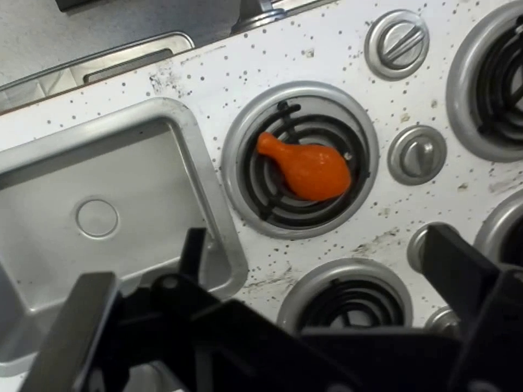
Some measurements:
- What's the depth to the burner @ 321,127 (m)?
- 0.316 m.
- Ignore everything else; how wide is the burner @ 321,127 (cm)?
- 12.9 cm.
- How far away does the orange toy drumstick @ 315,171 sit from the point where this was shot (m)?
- 0.305 m.
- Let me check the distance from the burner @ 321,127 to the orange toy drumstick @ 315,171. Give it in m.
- 0.038 m.
